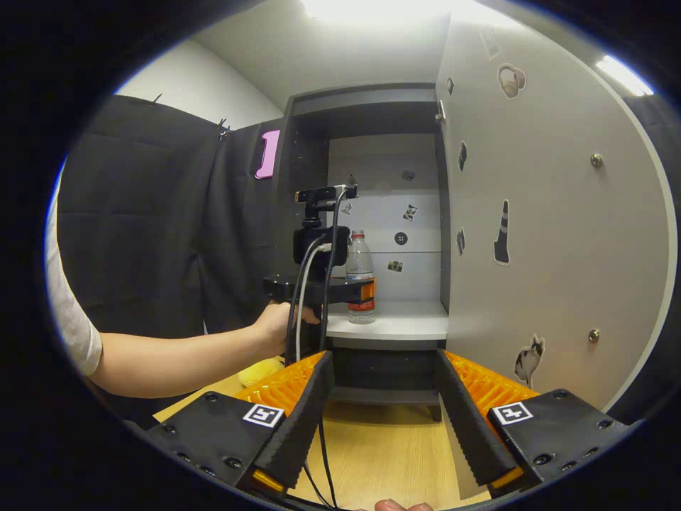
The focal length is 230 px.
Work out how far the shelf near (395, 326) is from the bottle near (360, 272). ~0.198 m
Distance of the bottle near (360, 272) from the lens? ~0.581 m
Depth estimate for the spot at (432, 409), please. ~0.420 m
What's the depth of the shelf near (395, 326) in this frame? ~0.430 m
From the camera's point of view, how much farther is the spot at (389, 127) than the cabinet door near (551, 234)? ~0.456 m
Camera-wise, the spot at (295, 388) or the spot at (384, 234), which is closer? the spot at (295, 388)
